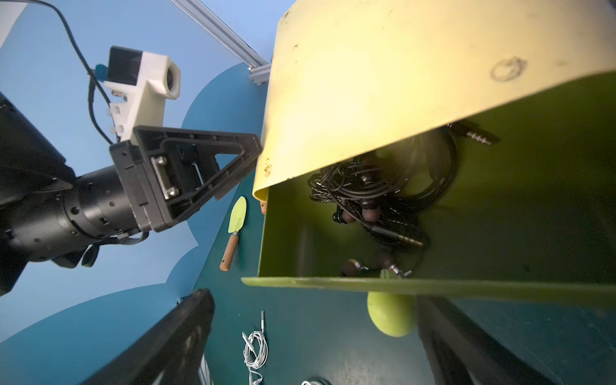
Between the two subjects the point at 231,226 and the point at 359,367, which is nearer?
the point at 359,367

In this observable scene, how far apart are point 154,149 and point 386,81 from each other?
152mm

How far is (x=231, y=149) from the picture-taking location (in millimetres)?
166

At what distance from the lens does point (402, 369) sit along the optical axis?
0.822ft

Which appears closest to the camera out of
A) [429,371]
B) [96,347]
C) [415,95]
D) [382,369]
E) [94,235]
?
[415,95]

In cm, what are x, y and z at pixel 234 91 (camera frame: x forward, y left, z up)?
(66.4, 22.3, 26.0)

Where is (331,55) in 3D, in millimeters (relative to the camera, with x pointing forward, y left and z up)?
(158, -18, 86)

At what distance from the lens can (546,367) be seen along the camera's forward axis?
18.5cm

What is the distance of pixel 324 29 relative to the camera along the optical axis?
0.580 ft

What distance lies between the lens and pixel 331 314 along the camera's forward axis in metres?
0.33

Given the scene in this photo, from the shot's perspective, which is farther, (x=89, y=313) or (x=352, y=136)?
(x=89, y=313)

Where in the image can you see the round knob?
[391,314]

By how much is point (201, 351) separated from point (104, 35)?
2.177 ft

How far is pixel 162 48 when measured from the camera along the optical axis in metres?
0.54

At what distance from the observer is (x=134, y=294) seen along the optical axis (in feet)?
2.01

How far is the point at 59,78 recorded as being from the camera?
0.45 m

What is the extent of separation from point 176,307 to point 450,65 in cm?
14.3

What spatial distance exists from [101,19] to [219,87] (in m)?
0.26
